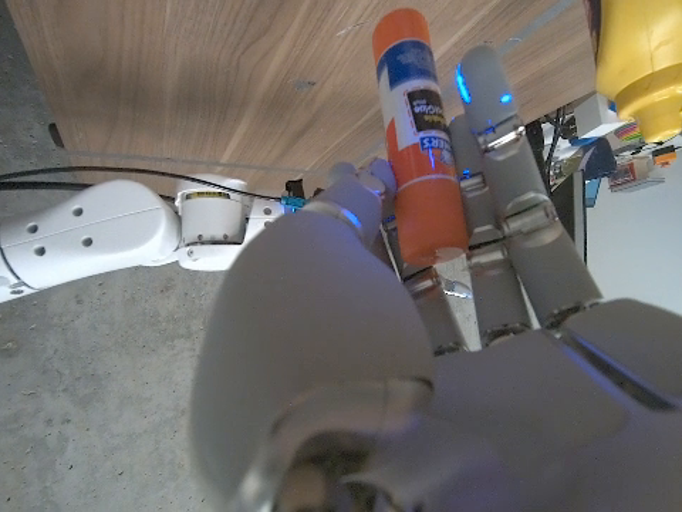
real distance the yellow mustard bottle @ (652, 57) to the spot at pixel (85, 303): 87 cm
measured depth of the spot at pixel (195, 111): 45 cm
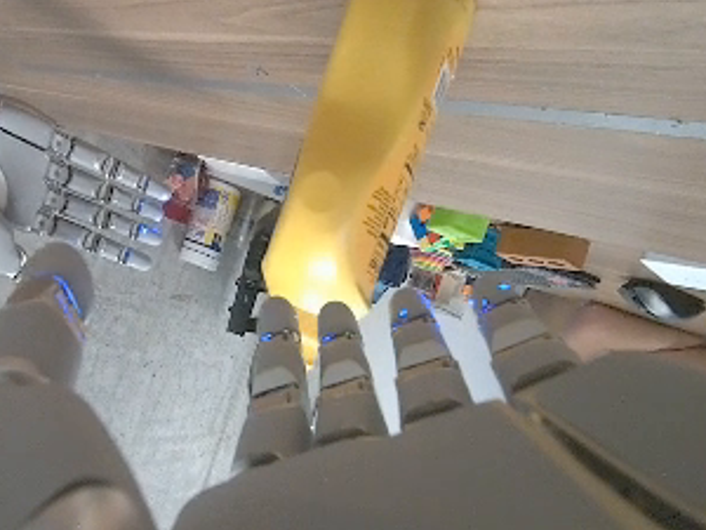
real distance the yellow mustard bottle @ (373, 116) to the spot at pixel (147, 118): 55 cm
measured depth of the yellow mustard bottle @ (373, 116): 25 cm
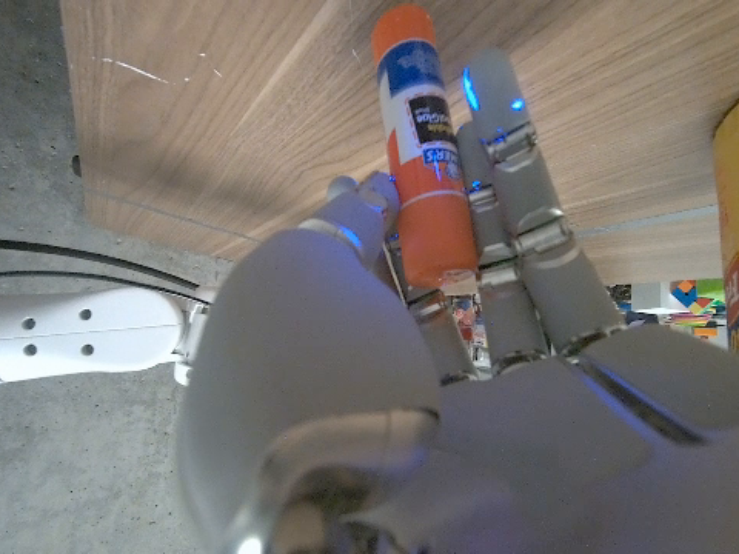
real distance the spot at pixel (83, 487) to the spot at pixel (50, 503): 5 cm
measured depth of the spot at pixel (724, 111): 21 cm
